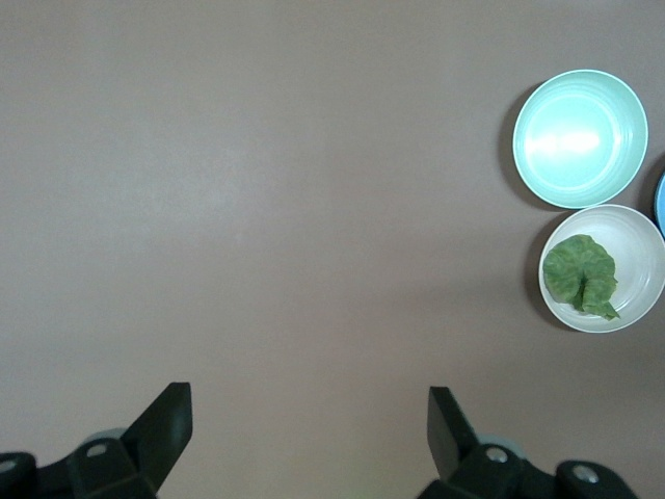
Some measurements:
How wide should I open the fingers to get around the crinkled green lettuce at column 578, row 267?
10.0 cm
